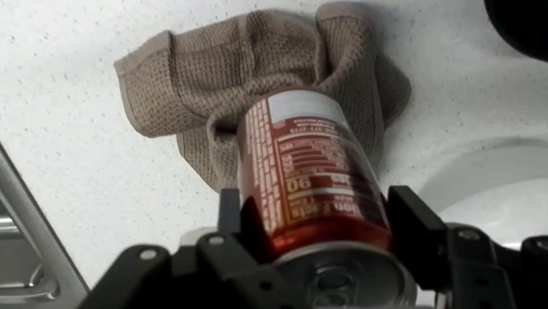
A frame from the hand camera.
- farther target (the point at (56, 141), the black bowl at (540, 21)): the point at (56, 141)
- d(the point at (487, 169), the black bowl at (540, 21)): 10.8 cm
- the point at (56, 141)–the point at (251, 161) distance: 33.0 cm
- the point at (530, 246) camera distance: 12.4 cm
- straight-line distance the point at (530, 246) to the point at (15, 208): 51.8 cm
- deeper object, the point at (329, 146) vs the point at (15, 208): the point at (15, 208)
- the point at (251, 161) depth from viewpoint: 17.0 cm
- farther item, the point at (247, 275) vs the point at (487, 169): the point at (487, 169)
